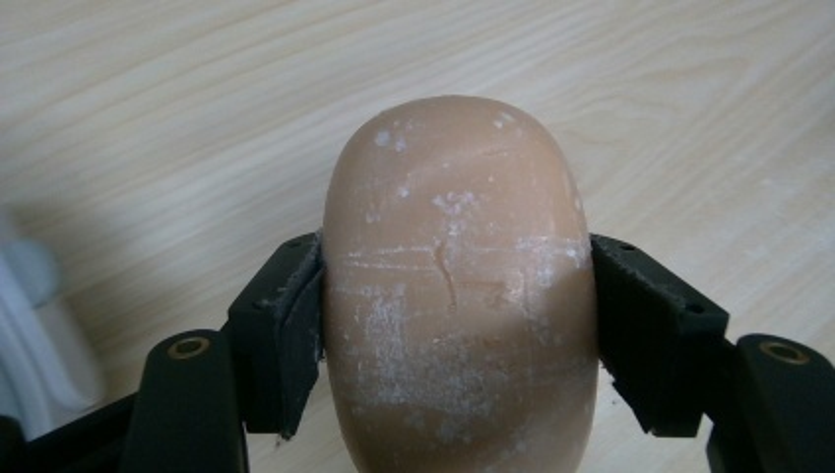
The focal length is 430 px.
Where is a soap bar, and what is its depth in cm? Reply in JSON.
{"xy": [459, 284], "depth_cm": 7.6}
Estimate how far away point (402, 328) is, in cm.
7.7
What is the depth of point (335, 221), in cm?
8.4
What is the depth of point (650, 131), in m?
0.21
